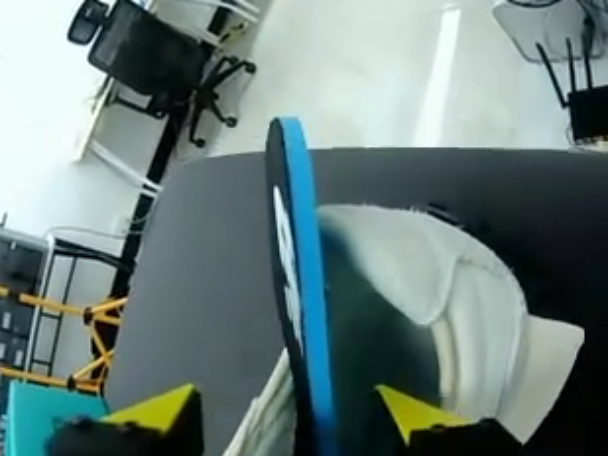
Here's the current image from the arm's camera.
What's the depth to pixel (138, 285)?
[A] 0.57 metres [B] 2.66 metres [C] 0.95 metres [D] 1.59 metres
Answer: [A]
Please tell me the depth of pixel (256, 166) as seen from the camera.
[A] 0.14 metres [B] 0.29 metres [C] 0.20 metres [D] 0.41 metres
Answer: [D]
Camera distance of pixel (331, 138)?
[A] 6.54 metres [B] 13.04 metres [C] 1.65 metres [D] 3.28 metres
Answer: [C]
